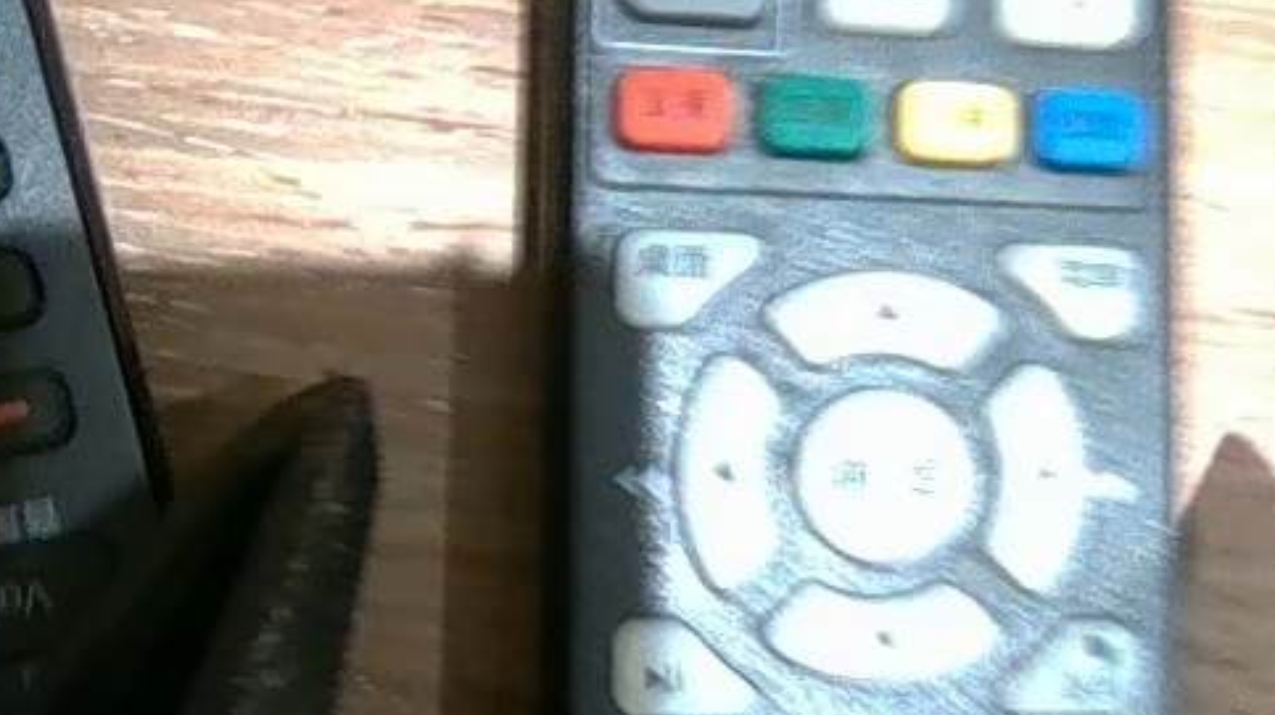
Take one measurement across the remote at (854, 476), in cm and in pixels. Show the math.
Actual span ≈ 4.3 cm
Opposite edges: (560, 478), (1167, 474)
Apparent span = √((1167 - 560)² + (478 - 474)²) = 607 px
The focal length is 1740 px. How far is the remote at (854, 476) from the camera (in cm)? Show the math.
Distance from the camera = focal length · actual span / apparent span = 1740 · 4.3 / 607 = 12.3 cm
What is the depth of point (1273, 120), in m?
0.146
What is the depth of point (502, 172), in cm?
13.5
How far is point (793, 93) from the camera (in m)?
0.120
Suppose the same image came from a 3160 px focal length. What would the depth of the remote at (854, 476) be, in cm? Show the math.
Distance from the camera = focal length · actual span / apparent span = 3160 · 4.3 / 607 = 22.4 cm
